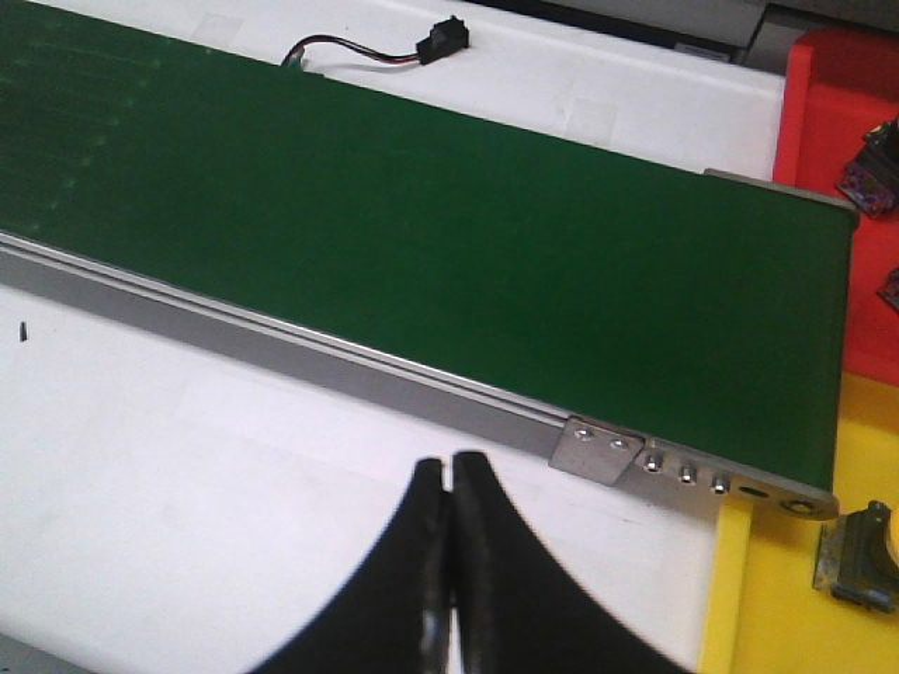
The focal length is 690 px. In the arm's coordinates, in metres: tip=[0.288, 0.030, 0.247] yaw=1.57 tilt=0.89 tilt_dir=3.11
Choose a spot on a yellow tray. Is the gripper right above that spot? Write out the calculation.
Yellow tray: at (769, 624)
Where the gripper would land: (452, 633)
Offset right in the picture ≈ 0.147 m
Offset up in the picture ≈ 0.009 m
Picture right, in the arm's axes = (cos(yaw), sin(yaw)) = (cos(1.57), sin(1.57)) = (0.001, 1.000)
Picture up, in the arm's axes = (-sin(yaw), cos(yaw)) = (-1.000, 0.001)
Move = offset right · picture right + offset up · picture up = 0.147 · (0.001, 1.000) + 0.009 · (-1.000, 0.001) = (-0.009, 0.147) m
New position = tip + move = (0.288, 0.030) + (-0.009, 0.147) = (0.279, 0.177) m
Length of the move = √((-0.009)² + 0.147²) = 0.147 m
Lined up (within 0.02 m)? 0.147 ≥ 0.02, so no
